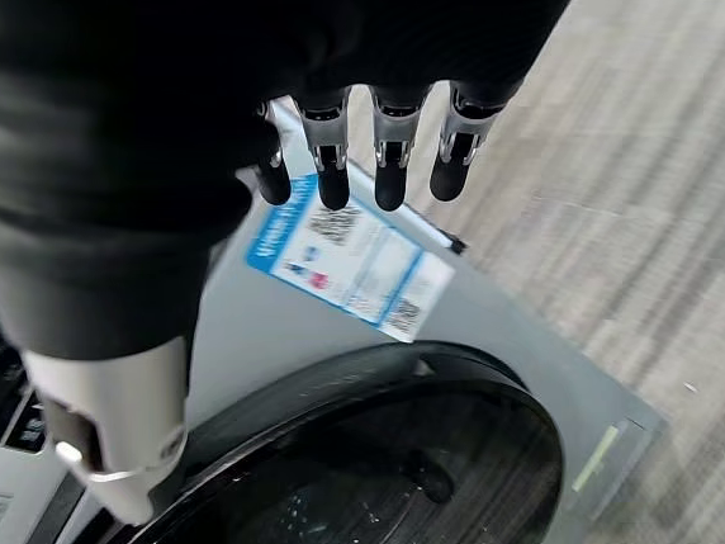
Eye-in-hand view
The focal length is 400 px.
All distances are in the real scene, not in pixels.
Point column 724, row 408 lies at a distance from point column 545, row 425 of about 364 mm.
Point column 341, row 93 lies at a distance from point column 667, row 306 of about 741 mm.
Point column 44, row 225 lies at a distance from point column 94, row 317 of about 15 mm.
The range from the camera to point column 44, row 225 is 52 mm.
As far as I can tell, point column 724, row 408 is 541 mm from the camera.
